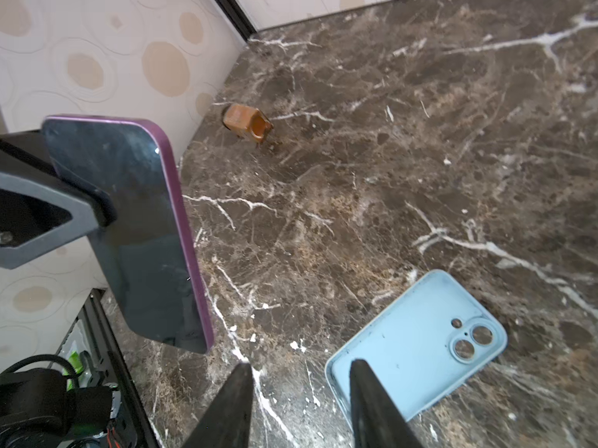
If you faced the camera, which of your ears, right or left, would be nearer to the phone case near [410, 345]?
left
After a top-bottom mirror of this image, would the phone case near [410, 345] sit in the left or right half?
right
